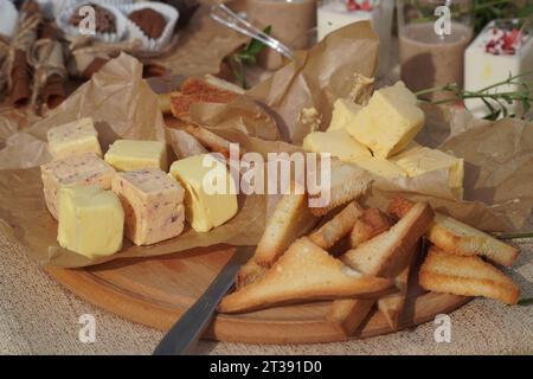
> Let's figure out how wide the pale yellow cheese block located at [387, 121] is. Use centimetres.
5.1 cm
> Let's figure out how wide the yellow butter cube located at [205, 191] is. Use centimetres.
3.7 cm
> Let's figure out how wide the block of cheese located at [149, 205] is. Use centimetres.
4.5 cm
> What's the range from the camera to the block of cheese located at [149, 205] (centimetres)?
90.9 cm
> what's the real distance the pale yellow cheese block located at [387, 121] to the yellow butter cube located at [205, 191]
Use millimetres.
143 mm
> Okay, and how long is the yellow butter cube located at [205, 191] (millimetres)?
53 mm
